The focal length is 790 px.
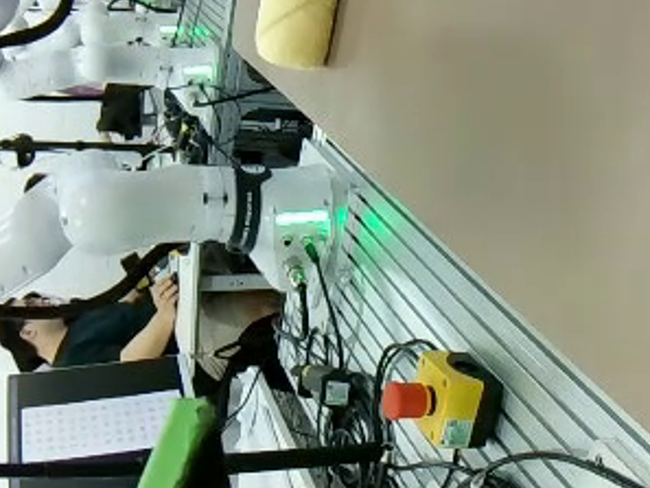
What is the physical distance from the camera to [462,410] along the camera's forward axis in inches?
29.00

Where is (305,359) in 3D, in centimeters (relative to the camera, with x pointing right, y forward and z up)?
(-3.4, 126.4, -18.5)

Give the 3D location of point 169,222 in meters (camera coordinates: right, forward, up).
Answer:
(-0.219, 1.100, 0.030)

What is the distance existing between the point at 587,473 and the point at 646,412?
0.904 ft

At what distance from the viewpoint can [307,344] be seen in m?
1.245

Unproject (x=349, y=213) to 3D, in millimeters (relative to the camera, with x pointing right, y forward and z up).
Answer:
(34, 1131, 44)

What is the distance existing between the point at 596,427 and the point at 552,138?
0.941ft

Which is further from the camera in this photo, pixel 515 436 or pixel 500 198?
pixel 515 436

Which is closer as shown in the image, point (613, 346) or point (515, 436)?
point (613, 346)

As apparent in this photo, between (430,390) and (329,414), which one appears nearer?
(430,390)

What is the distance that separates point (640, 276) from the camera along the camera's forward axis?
36.0 cm

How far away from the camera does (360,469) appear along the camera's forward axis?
1000mm

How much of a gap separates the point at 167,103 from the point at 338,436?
76.27 inches

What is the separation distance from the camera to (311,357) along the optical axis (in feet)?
4.055

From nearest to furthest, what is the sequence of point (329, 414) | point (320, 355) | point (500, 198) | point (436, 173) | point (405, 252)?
point (500, 198)
point (436, 173)
point (405, 252)
point (329, 414)
point (320, 355)

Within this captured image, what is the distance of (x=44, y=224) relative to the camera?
1.033m

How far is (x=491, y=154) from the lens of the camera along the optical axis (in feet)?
1.616

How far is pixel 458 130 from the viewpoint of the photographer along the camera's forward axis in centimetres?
53.5

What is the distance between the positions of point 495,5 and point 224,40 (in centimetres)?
183.7

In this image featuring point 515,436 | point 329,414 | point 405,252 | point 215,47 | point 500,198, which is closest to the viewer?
point 500,198

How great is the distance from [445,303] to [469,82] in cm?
37.8

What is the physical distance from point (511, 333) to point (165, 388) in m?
0.959

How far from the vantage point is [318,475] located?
1130 millimetres
